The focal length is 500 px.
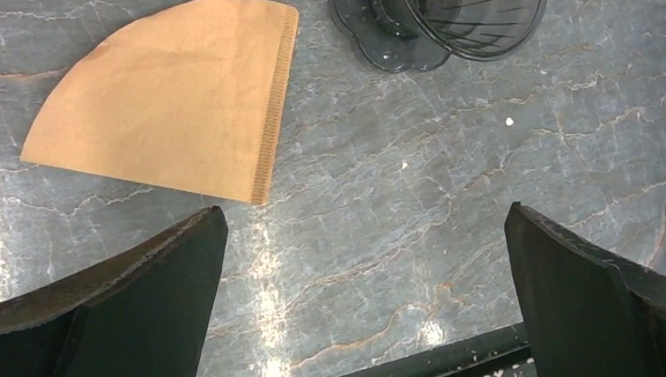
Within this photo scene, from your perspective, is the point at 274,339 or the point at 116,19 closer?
the point at 116,19

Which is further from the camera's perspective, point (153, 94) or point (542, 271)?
point (153, 94)

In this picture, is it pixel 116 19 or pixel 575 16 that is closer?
pixel 116 19

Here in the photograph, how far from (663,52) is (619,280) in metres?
0.464

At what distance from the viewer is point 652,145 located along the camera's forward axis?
1.422 feet

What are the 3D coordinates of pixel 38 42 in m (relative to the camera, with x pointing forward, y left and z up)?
(0.241, 0.138, 0.069)

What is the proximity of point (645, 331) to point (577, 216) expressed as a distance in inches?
13.86

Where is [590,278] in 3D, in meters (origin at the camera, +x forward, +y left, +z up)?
(0.092, -0.049, -0.017)

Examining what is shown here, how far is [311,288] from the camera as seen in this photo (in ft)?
0.984

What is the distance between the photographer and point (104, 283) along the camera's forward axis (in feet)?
0.301

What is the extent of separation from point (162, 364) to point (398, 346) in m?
0.239

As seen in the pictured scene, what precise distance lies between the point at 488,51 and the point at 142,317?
0.707ft

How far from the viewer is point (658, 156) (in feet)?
1.433

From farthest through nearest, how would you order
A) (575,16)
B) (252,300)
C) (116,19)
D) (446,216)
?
(575,16) > (446,216) > (252,300) > (116,19)

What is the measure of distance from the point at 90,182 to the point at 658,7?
1.615ft

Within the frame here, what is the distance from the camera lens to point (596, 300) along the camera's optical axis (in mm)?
90

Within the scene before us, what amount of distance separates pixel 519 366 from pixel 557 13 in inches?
10.88

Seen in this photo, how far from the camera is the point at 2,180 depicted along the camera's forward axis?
0.781 ft

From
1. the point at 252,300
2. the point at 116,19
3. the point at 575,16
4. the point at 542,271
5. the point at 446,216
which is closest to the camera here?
the point at 542,271

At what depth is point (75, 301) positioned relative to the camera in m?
0.083

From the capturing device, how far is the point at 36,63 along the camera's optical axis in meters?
0.242

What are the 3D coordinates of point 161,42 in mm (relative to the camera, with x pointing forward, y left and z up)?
(256, 87, 75)

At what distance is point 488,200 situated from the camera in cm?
35.4
